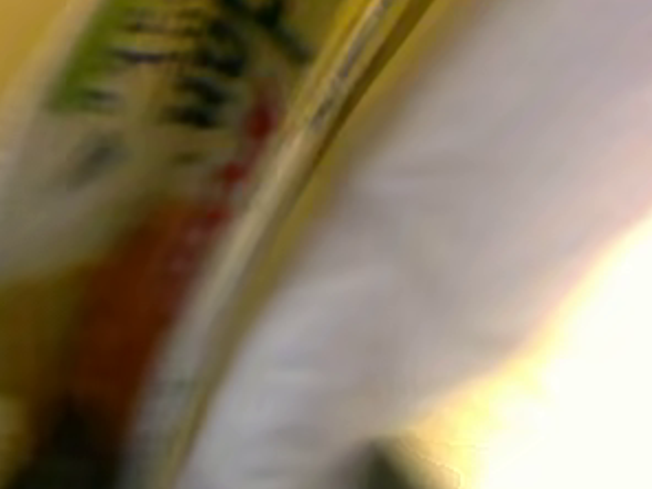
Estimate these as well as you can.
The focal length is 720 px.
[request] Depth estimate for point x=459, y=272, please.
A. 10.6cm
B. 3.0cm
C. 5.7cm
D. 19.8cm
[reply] A. 10.6cm
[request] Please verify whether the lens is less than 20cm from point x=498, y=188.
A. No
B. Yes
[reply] B. Yes
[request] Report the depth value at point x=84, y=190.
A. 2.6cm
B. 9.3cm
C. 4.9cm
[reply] B. 9.3cm
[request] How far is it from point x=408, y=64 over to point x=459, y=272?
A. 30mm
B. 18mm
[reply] A. 30mm
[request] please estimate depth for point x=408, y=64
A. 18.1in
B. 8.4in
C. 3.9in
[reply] C. 3.9in
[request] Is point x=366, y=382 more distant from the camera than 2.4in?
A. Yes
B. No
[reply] A. Yes
